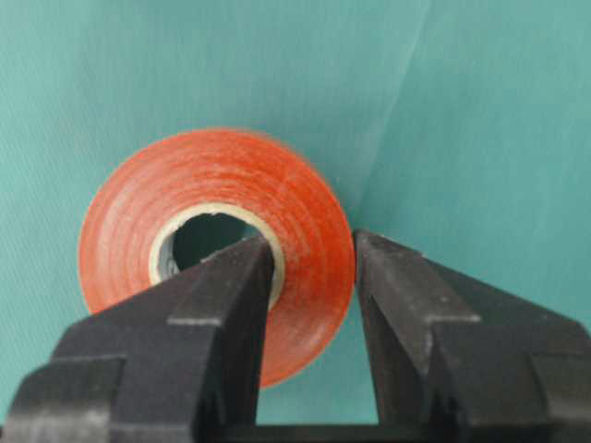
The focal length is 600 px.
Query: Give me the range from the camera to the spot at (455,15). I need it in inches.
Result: It's 7.7 inches away.
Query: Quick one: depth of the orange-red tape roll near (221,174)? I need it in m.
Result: The camera is 0.151 meters from the orange-red tape roll near (221,174).
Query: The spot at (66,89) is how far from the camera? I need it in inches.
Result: Looks like 7.3 inches.
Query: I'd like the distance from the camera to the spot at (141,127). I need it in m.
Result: Estimated at 0.188 meters.
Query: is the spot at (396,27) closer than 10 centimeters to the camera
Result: no
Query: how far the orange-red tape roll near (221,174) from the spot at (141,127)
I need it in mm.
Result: Approximately 50 millimeters.
